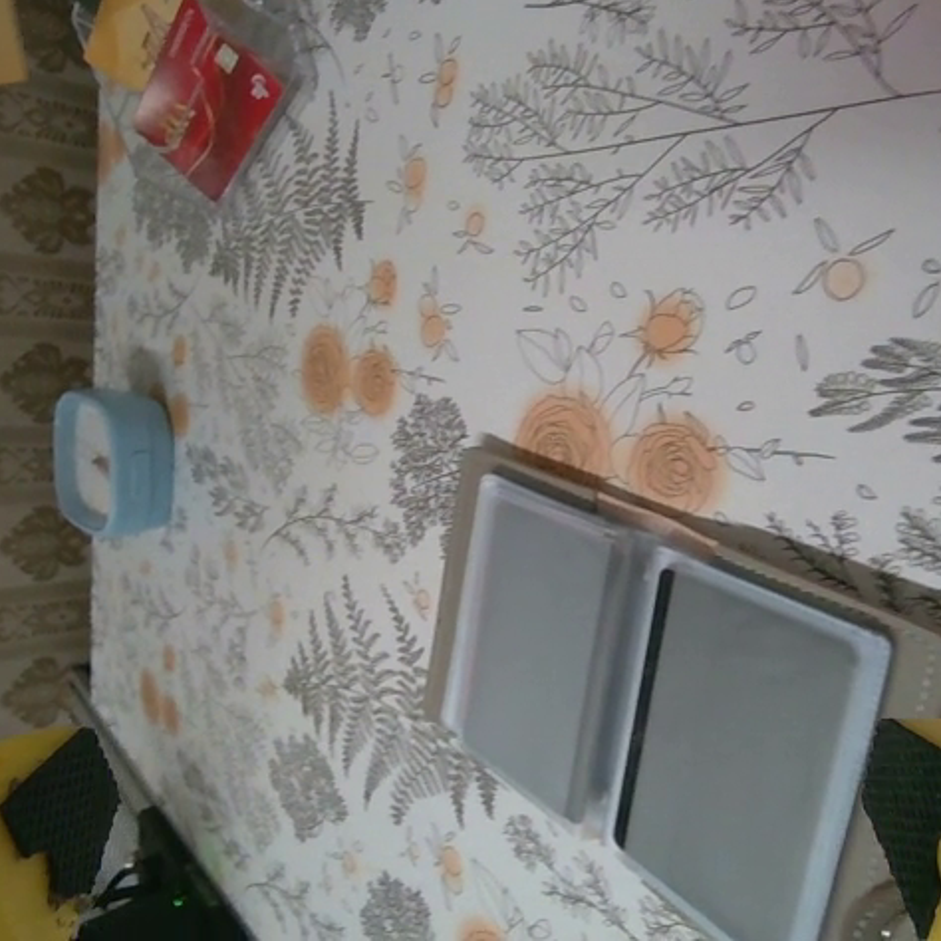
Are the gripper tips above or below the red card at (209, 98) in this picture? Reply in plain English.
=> In the picture, the gripper tips are below the red card at (209, 98).
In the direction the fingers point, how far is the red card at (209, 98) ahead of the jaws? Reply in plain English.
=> The approach-axis offset between the TCP and the red card at (209, 98) is 32.8 centimetres.
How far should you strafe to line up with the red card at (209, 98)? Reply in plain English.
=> The lateral shift required before the jaws line up with the red card at (209, 98) is 12.6 centimetres left.
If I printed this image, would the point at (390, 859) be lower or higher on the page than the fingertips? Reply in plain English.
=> The point at (390, 859) is lower in the image.
